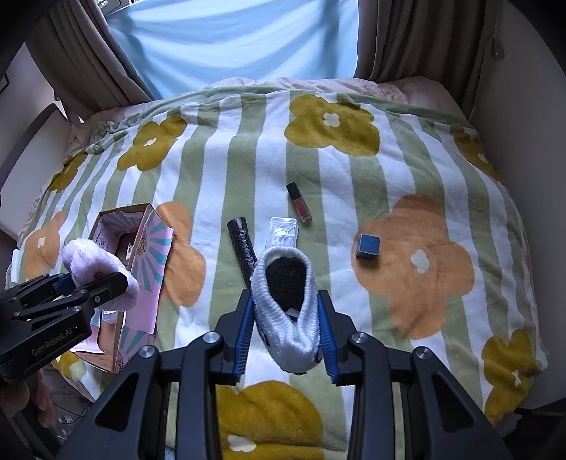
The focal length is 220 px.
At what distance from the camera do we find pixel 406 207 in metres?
0.398

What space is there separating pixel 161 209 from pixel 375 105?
2.239 ft

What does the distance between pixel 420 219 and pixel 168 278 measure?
0.536m

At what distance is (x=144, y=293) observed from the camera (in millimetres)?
332

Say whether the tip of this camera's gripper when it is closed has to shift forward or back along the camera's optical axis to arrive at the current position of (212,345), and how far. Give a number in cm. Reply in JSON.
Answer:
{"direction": "back", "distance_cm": 6.1}

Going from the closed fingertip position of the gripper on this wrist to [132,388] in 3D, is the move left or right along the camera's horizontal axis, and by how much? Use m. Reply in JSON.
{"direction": "left", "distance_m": 0.051}

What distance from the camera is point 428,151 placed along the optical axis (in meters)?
0.403

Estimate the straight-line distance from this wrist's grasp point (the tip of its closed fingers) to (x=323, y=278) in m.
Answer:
0.262

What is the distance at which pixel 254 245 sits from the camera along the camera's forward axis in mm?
418

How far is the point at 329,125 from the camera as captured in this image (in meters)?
0.496

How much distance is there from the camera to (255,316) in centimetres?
10.8

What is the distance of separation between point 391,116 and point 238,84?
20.16 inches

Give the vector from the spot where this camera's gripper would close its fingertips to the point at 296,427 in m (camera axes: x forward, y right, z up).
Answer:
(0.093, 0.017, -0.226)

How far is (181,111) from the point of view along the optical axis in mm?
571

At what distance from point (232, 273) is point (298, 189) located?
21.9 centimetres

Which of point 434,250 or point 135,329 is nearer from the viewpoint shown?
point 135,329

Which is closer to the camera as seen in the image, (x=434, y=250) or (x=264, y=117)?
(x=434, y=250)

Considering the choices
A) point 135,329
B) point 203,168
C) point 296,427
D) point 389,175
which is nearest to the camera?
point 296,427

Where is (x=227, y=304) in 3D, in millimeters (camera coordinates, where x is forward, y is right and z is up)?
(367, -99, -113)

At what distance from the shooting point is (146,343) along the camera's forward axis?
310mm

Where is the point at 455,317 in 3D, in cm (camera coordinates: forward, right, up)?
(29.6, 32.8, -14.6)

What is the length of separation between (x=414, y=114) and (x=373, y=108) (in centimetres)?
16.8

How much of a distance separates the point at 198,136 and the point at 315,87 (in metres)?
0.413

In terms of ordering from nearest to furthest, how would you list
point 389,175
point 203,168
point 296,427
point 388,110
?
point 296,427
point 389,175
point 203,168
point 388,110

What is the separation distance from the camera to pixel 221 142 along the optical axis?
1.616ft

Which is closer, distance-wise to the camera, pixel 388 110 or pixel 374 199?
pixel 374 199

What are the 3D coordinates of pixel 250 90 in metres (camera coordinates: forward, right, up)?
(0.571, -0.106, 0.490)
